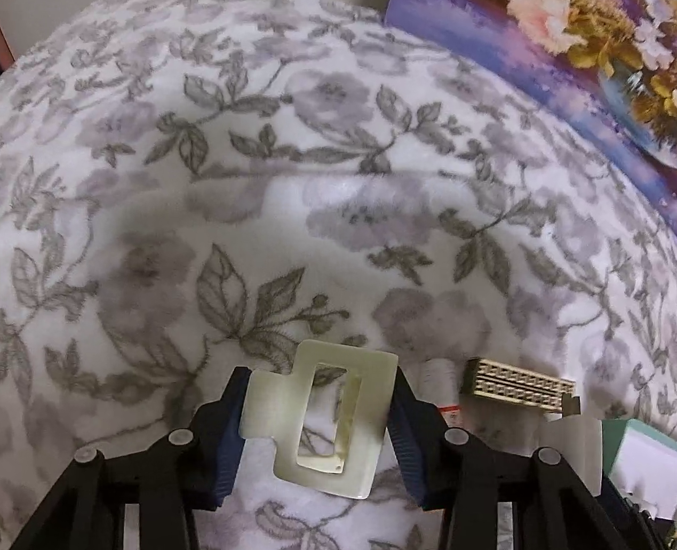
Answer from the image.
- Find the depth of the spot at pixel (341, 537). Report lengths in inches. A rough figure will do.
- 5 in, roughly.
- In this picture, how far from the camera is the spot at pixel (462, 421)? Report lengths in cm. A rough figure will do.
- The camera is 16 cm from the spot at pixel (462, 421).
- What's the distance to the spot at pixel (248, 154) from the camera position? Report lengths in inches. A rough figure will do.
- About 8 in.
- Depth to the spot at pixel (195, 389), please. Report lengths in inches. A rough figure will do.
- It's 6 in away.
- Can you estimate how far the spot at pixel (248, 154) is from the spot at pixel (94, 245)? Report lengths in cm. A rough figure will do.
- About 11 cm apart.
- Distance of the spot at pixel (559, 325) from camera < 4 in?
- No.
